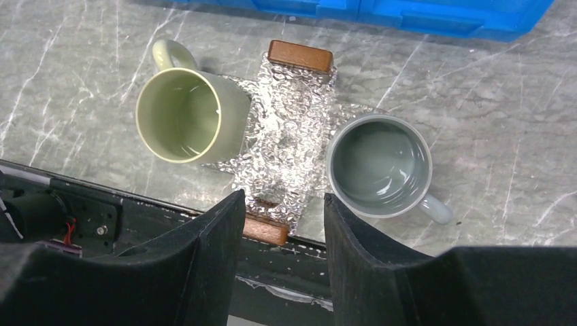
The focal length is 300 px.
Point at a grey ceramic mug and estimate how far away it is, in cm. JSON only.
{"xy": [379, 164], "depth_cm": 33.9}
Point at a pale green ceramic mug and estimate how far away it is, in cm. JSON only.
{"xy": [193, 105], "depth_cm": 36.3}
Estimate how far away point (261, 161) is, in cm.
29.4
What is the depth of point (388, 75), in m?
0.334
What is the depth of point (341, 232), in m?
0.092
